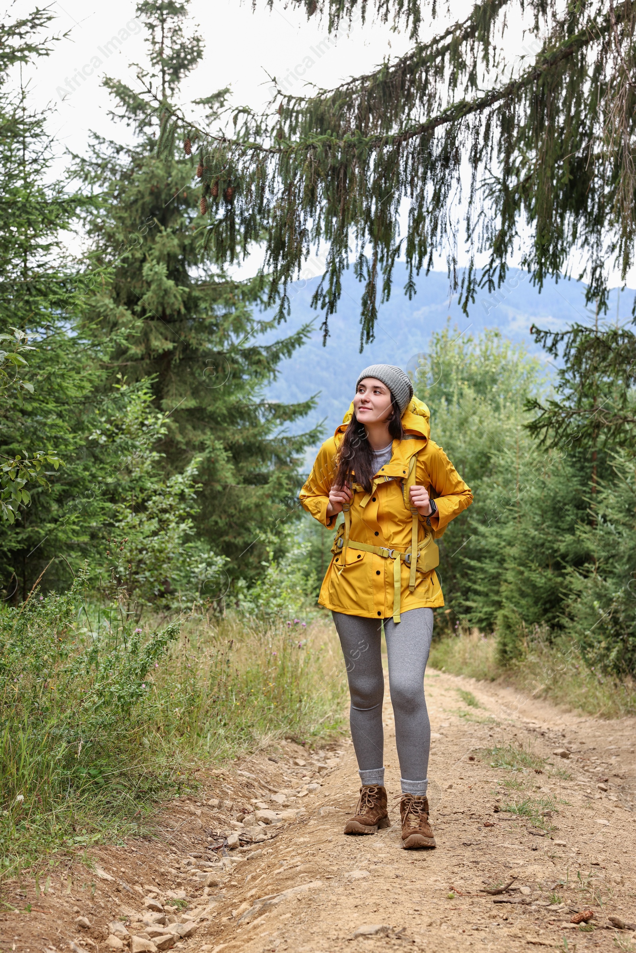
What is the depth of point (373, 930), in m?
2.38
